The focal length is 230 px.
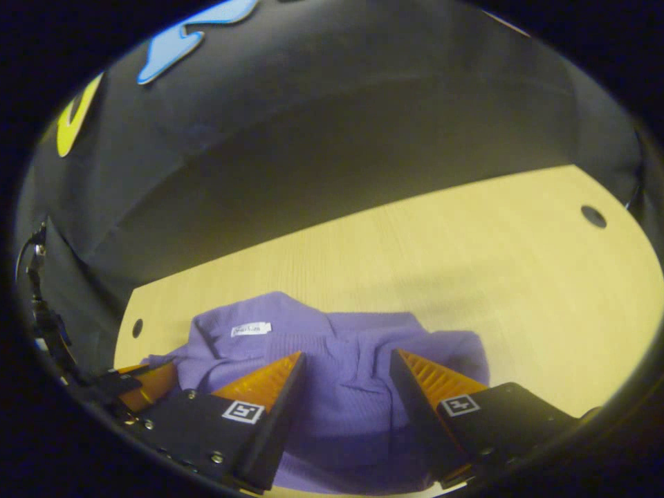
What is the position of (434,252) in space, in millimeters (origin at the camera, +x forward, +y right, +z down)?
(211, 101, 2)

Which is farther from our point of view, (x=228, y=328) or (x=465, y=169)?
(x=465, y=169)

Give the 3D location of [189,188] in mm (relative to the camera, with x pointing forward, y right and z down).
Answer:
(289, -215, -110)

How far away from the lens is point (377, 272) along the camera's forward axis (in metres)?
0.22

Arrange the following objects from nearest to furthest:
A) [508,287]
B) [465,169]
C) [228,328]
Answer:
[508,287] < [228,328] < [465,169]

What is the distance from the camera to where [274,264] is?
0.29 m

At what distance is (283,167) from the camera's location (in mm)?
278

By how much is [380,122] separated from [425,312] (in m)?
0.24

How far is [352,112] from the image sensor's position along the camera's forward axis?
0.22 m

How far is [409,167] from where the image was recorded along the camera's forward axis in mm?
280

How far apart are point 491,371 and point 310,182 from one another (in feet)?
1.02

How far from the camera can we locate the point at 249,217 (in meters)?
0.34

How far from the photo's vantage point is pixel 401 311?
0.18 meters

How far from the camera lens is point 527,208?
0.703 feet

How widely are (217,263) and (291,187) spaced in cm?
19.6

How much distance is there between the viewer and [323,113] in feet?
0.72

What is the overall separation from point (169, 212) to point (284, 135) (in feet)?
0.83

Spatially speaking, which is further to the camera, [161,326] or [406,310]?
[161,326]

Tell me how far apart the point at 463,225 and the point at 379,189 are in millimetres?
133

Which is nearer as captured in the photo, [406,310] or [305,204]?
[406,310]

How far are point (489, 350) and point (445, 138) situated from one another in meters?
0.28

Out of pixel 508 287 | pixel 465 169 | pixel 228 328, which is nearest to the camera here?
pixel 508 287

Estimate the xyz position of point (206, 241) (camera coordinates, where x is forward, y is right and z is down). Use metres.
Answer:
(0.377, -0.232, -0.021)
